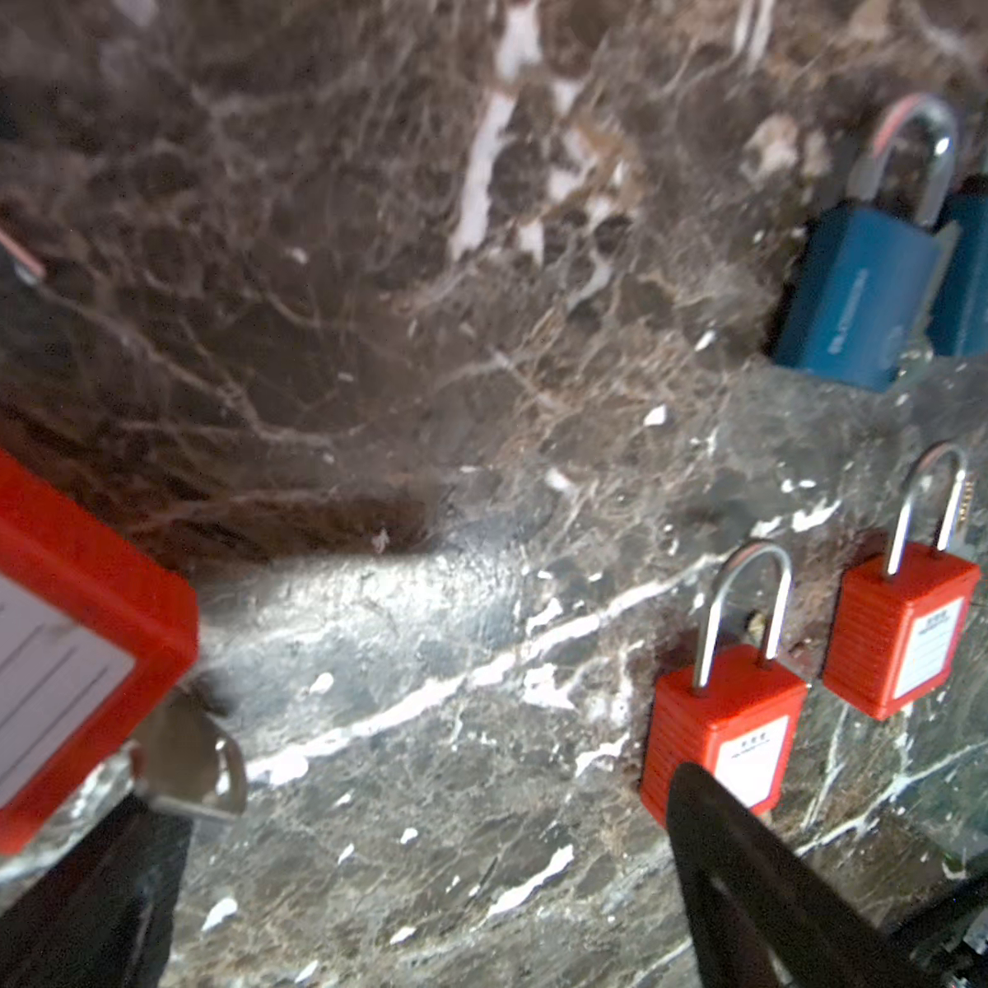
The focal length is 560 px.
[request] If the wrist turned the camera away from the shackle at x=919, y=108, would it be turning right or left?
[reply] left
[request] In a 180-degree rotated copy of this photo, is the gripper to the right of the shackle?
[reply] yes
